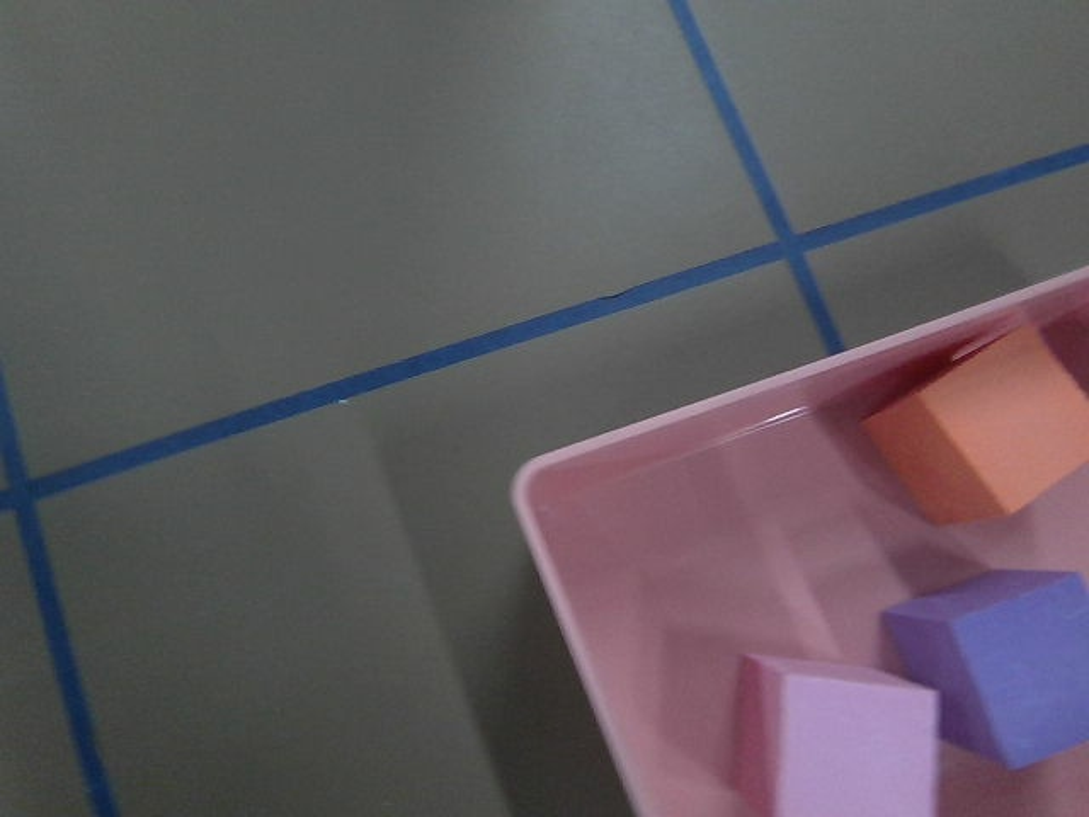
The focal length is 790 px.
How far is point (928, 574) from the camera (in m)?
0.38
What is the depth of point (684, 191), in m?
0.42
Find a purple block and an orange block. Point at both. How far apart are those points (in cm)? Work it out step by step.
Purple block: pixel (999, 642), depth ≈ 31.8 cm
Orange block: pixel (992, 433), depth ≈ 33.5 cm
Offset across the image ≈ 8.4 cm
Depth offset = 33.5 − 31.8 = 1.7 cm
Total distance = √(offset across the image² + depth offset²) = √(8.4² + 1.7²) = 8.6 cm
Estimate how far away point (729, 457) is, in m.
0.39
